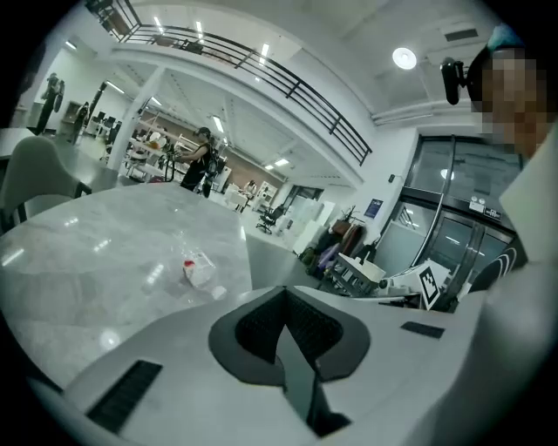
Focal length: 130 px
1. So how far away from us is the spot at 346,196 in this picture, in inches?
132.5 in
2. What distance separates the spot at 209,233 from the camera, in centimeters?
53.7 cm
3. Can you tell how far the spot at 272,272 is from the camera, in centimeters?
196.8 cm
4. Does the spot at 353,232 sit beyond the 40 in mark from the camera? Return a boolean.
true
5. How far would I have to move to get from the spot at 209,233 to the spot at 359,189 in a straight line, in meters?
3.515 m
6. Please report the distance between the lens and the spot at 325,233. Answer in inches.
110.0 in
